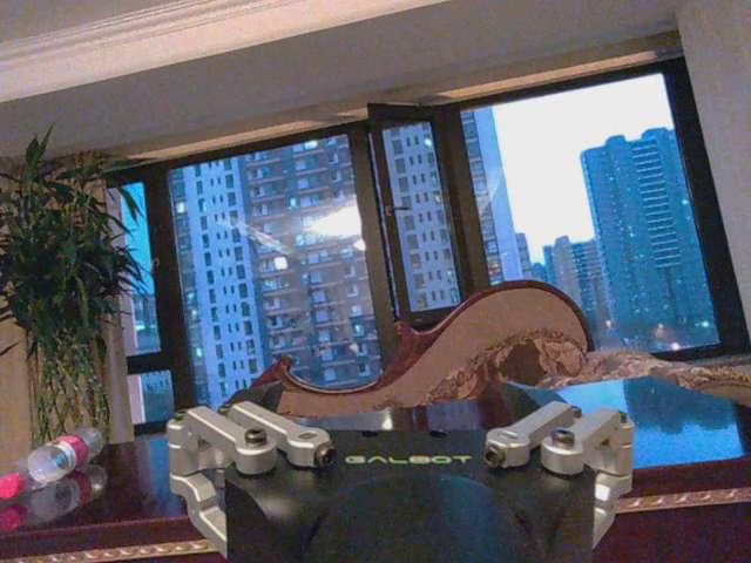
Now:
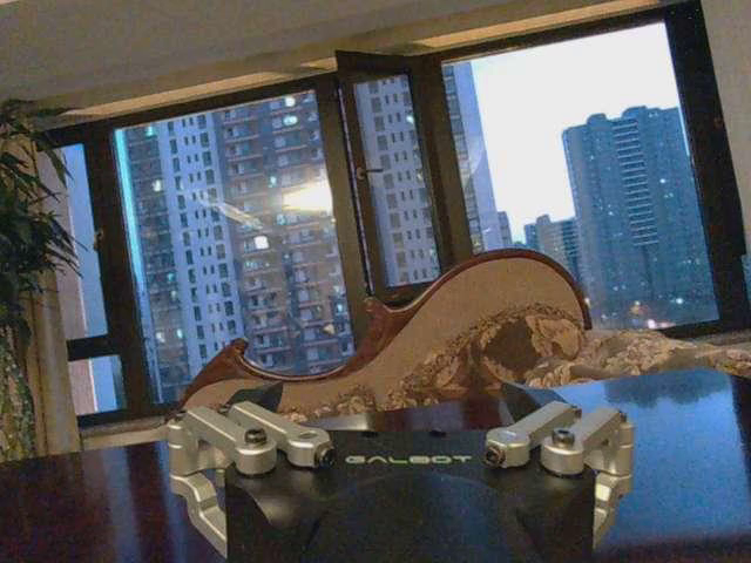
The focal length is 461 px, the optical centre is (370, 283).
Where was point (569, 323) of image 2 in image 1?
[572, 345]
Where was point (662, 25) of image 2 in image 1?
[659, 76]
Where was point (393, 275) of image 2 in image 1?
[417, 300]
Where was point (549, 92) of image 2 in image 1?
[558, 136]
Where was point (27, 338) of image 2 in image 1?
[104, 354]
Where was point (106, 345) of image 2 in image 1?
[159, 361]
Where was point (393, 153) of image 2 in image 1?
[414, 194]
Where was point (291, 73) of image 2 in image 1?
[326, 121]
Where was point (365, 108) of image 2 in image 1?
[389, 151]
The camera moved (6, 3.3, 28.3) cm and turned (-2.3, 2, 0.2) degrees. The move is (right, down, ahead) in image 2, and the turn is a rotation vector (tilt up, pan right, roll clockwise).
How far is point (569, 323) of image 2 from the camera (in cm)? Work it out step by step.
Match in image 1: (572, 345)
Lens distortion: small
Corrected for the turn = (572, 345) rotated by (2.3, -2, -0.2) degrees = (552, 325)
Disparity in x = 552 - 569 = -17 px
Pixels from centre = 552 - 370 = 182 px
Depth = (focal length * move right - pixels from centre * move ahead) / disparity = (461 * 6 - 182 * 28.3) / (-17) = (2766 - 5150.6) / (-17) = -2384.6 / (-17) = 140.3 cm
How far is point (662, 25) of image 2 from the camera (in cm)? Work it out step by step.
Match in image 1: (659, 76)
Lens distortion: small
Corrected for the turn = (659, 76) rotated by (2.3, -2, -0.2) degrees = (641, 57)
Disparity in y = 57 - 25 = 32 px
Pixels from centre = 57 - 283 = -226 px
Depth = (focal length * move down - pixels from centre * move ahead) / disparity = (461 * 3.3 - (-226) * 28.3) / 32 = (1521.3 - (-6395.8)) / 32 = 7917.1 / 32 = 247.4 cm
